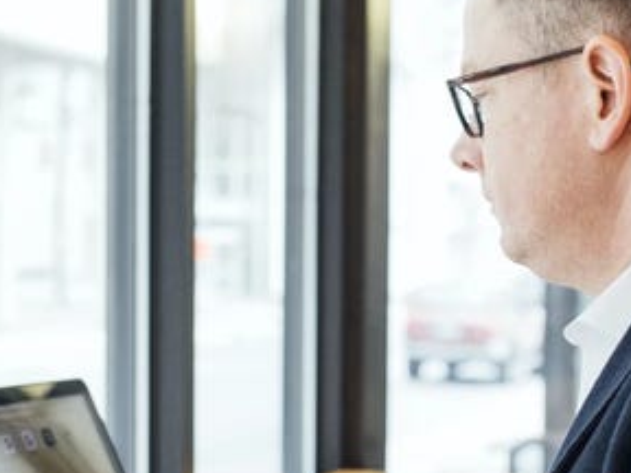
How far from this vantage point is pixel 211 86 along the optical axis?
279 centimetres

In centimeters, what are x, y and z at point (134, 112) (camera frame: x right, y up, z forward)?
(-28, 19, 252)

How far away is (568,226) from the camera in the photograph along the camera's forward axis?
1276mm

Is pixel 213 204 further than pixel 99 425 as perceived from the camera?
Yes

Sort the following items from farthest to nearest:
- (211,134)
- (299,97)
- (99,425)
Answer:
(299,97), (211,134), (99,425)

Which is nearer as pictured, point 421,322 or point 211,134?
point 211,134

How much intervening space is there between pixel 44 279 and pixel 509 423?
5.57ft

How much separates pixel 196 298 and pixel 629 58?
1469mm

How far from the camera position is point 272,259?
3190 millimetres

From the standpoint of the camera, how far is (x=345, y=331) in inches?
133

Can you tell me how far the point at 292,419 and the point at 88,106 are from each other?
1075mm

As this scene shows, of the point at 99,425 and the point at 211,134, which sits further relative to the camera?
the point at 211,134

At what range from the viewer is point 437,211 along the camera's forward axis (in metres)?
3.71

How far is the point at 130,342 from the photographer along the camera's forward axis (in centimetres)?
251

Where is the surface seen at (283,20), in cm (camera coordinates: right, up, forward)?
(-6, 43, 330)

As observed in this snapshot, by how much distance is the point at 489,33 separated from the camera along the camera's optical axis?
1.33 meters

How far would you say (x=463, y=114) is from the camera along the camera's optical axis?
1401mm

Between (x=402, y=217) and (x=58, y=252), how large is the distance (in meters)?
1.43

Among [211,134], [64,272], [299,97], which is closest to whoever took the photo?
[64,272]

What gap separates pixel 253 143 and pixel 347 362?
578mm

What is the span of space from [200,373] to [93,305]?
1.16ft

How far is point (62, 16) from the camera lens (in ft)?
7.67

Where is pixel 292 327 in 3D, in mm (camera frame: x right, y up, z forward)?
(-47, -186, 3312)
